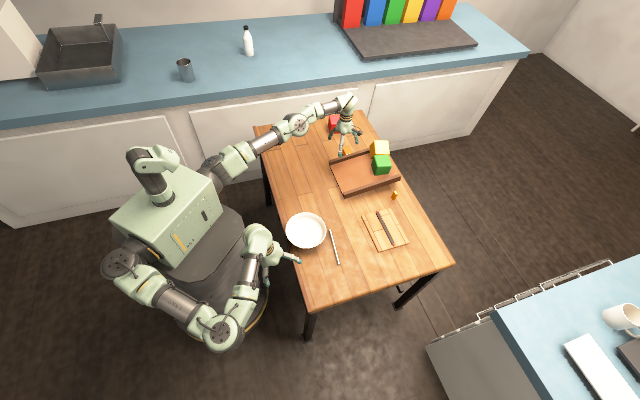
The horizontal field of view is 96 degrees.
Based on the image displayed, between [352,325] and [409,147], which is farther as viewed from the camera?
[409,147]

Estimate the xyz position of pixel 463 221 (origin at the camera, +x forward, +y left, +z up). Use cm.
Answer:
(240.5, -118.6, -17.8)

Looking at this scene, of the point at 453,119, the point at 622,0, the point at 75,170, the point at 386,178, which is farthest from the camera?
the point at 622,0

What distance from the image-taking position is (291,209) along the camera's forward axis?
55.30 inches

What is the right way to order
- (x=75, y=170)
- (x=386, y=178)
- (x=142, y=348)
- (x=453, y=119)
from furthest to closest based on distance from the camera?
1. (x=453, y=119)
2. (x=75, y=170)
3. (x=142, y=348)
4. (x=386, y=178)

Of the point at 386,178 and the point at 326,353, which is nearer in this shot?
the point at 386,178

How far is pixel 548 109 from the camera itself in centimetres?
337.6

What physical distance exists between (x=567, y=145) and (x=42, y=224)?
4.756 metres

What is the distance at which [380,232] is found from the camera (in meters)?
1.353

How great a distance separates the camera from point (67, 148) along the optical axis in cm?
170.0

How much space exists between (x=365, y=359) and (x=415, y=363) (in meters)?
0.310

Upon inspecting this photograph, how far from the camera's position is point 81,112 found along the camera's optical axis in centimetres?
155.3

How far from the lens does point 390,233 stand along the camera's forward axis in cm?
135.4

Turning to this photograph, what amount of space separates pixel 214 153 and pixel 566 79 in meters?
4.473

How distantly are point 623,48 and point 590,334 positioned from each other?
398.2 centimetres

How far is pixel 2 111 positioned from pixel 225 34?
52.42 inches

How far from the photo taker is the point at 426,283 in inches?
59.57

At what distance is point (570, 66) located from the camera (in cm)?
384.3

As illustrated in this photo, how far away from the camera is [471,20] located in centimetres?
249.7

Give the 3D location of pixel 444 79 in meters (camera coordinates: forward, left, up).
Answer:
(2.233, -0.955, 0.924)

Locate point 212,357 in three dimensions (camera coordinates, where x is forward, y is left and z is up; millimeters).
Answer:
(1725, 637, -933)

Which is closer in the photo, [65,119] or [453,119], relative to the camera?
[65,119]

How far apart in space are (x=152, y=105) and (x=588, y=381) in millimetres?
2291
